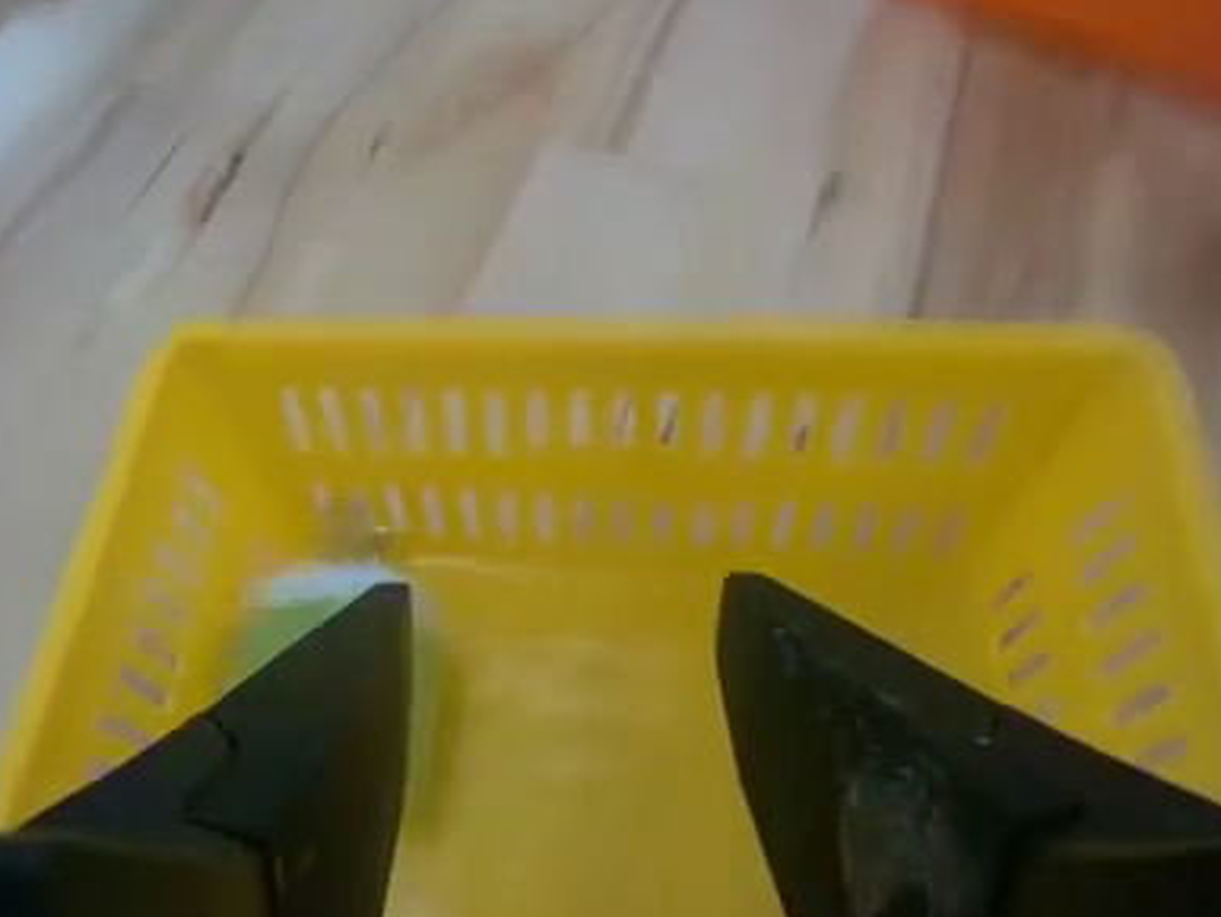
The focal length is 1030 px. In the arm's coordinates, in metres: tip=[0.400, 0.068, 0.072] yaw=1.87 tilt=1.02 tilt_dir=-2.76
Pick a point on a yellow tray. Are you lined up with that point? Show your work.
Yellow tray: pixel (1190, 553)
Spot straight below the gripper: (604, 847)
Gap right in the picture ≈ 0.077 m
Gap up in the picture ≈ 0.015 m
Picture right, in the arm's axes = (cos(yaw), sin(yaw)) = (cos(1.87), sin(1.87)) = (-0.295, 0.956)
Picture up, in the arm's axes = (-sin(yaw), cos(yaw)) = (-0.956, -0.295)
Move = gap right × picture right + gap up × picture up = 0.077 × (-0.295, 0.956) + 0.015 × (-0.956, -0.295) = (-0.037, 0.069) m
Target = tip + move = (0.400, 0.068) + (-0.037, 0.069) = (0.363, 0.137) m
Length of the move = √((-0.037)² + 0.069²) = 0.078 m
Lined up (within 0.02 m)? 0.078 ≥ 0.02, so no
